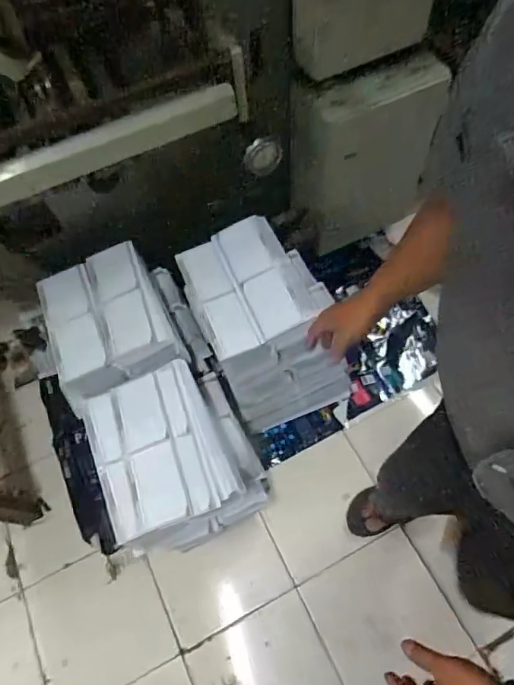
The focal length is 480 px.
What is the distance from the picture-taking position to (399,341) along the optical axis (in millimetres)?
1300

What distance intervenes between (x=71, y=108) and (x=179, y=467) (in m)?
0.661

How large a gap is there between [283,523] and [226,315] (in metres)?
0.553

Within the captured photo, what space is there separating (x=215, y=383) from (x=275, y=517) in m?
0.383

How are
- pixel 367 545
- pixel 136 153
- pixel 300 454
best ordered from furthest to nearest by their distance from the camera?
1. pixel 300 454
2. pixel 367 545
3. pixel 136 153

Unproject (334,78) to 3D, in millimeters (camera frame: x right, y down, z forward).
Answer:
(153, -520, 935)

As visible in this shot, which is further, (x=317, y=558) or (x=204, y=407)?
(x=317, y=558)

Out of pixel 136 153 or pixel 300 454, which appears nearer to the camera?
pixel 136 153

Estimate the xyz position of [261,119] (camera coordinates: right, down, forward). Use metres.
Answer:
(0.010, -0.446, 0.951)

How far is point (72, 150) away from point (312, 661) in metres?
1.130

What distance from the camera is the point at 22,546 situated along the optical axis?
1141mm

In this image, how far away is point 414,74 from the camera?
37.25 inches

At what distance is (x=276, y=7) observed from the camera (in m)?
0.765

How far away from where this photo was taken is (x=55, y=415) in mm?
1279

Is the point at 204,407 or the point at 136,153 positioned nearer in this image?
the point at 136,153

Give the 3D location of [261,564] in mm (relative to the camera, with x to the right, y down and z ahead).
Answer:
(10, 534, 1140)

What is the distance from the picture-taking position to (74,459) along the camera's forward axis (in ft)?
4.096

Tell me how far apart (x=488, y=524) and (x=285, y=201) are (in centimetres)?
82.9

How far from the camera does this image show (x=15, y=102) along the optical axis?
0.769m

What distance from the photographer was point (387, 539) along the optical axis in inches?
43.95

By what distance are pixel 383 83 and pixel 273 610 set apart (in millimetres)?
1156

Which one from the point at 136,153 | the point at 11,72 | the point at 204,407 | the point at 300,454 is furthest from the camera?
the point at 300,454

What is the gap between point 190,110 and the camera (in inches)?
33.50
